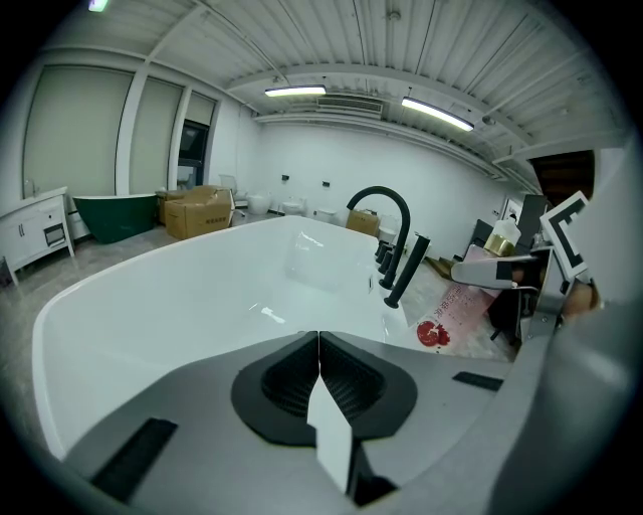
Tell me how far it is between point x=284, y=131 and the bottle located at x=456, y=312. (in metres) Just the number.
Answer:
4.83
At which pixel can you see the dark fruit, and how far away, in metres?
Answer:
No dark fruit in view.
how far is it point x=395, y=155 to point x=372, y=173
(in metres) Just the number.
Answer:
0.69
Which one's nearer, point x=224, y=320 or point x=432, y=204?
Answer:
point x=224, y=320
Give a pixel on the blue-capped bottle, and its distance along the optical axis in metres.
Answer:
Not in view.
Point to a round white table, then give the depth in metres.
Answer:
Not in frame.
